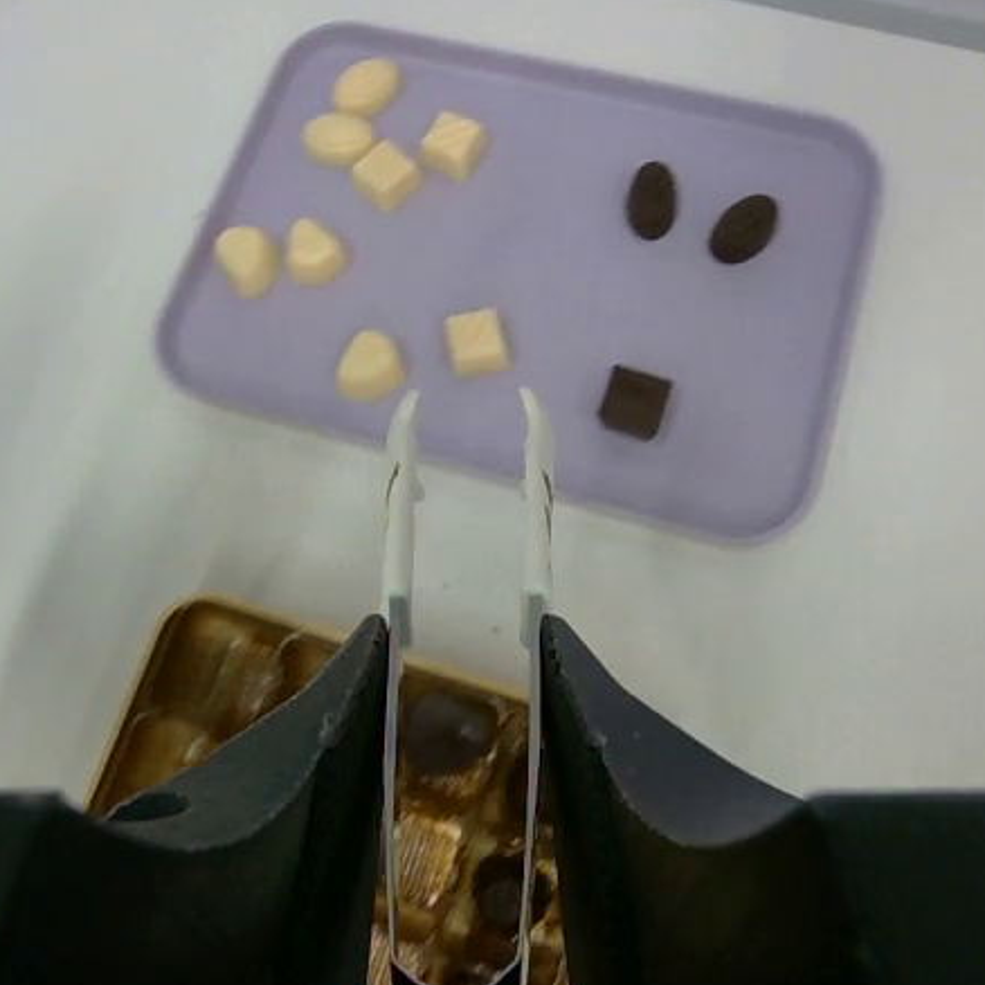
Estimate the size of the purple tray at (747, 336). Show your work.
Actual size ~ 31.4 cm
Edge pixels: (213, 204), (845, 345)
Size in the image = sqrt((845 - 213)**2 + (345 - 204)**2) = 648 px
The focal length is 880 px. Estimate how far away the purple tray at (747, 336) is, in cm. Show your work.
Depth = focal length * actual size / size in the image = 880 * 31.4 / 648 = 42.6 cm
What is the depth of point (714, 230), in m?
0.419
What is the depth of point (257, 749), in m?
0.092
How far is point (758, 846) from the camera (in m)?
0.041
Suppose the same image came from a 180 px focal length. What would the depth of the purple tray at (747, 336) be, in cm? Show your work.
Depth = focal length * actual size / size in the image = 180 * 31.4 / 648 = 8.7 cm
